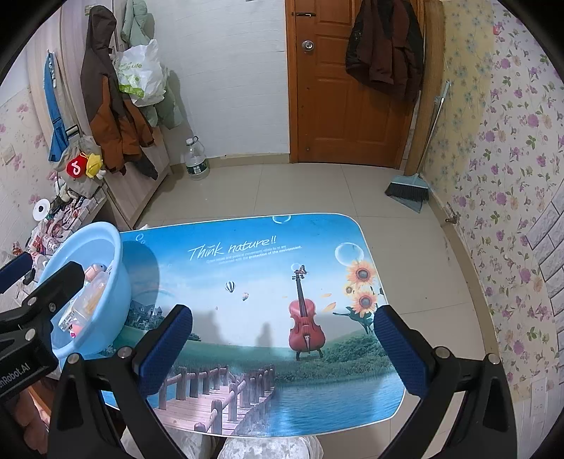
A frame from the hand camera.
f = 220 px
What's nearer the camera in this picture, the bare printed table at (254, 268) or the door at (342, 88)?

bare printed table

What's nearer the camera in this picture, pixel (380, 141) or pixel (202, 416)?

pixel (202, 416)

What's nearer the camera in this picture, pixel (293, 336) or the broom at (409, 189)?

pixel (293, 336)

What distance separates pixel (186, 78) from the camera? In cm, please.

97.4

Depth of pixel (339, 64) from the viewer? In cm, please.

91.6

how far away is pixel (276, 205) from the camera in this shot
In cm, please.

120.6

How far off is pixel (350, 85) from whoever took this picture? In cm, please.

102.0

how far is the bare printed table at (254, 268) from the broom at (409, 189) in real life
In cm, please.

120.9

